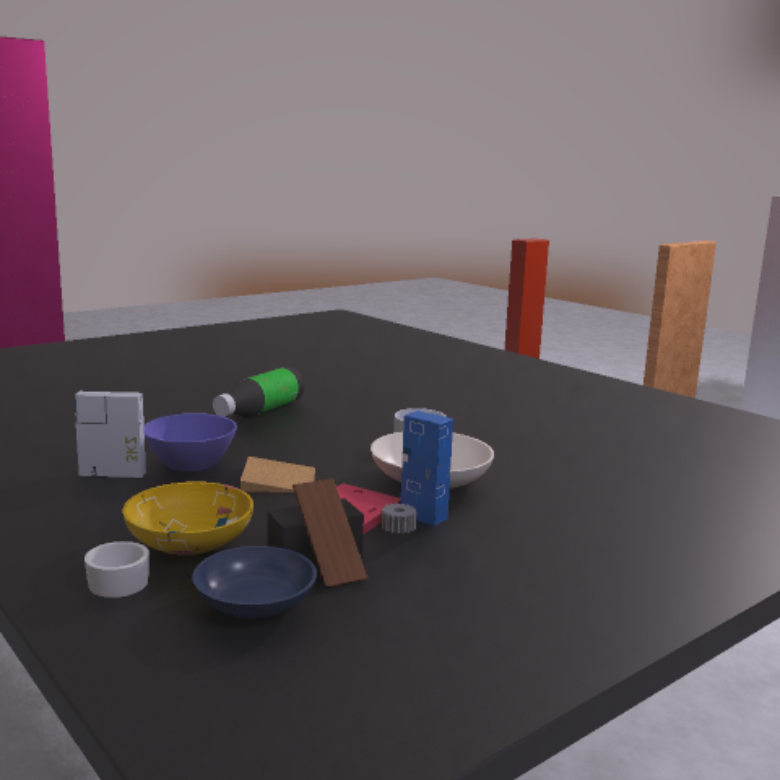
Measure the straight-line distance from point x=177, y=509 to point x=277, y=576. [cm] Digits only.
16.3
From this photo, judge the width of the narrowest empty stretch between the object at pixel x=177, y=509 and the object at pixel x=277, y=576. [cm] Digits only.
2.1
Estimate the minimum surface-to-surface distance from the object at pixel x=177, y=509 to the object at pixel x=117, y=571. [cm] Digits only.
0.8
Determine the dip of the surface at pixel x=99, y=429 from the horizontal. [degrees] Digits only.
90
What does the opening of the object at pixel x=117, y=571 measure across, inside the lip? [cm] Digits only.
4.5
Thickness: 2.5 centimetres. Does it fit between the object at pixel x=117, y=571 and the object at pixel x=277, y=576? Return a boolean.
true
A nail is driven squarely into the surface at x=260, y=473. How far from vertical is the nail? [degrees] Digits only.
9
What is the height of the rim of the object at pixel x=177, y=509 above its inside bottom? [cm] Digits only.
3.4
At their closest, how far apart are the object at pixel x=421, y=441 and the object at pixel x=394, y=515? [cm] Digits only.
0.6
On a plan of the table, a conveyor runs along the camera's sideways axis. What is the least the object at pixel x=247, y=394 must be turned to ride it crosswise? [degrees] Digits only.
31
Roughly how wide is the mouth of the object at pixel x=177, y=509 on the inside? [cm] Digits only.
11.7
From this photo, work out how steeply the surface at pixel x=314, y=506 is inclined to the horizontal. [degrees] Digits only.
41
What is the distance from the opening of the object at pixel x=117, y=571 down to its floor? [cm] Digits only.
2.1
